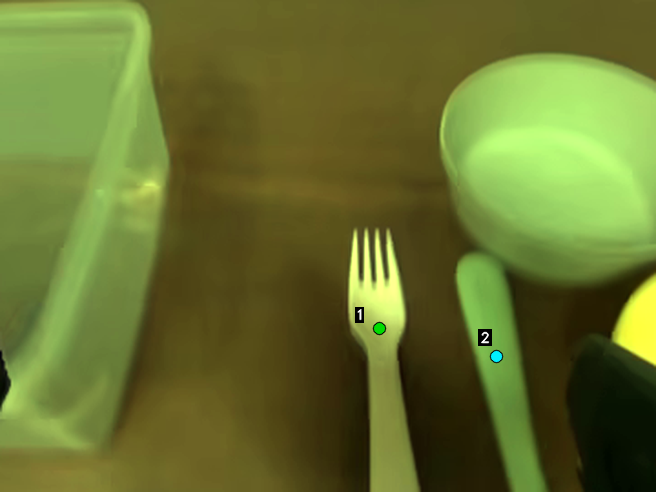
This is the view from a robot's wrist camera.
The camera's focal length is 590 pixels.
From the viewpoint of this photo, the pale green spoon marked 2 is 25 cm away.
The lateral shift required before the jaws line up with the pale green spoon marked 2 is 9 cm to the right.
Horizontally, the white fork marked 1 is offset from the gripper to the right.
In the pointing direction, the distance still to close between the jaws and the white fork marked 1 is 14 cm.
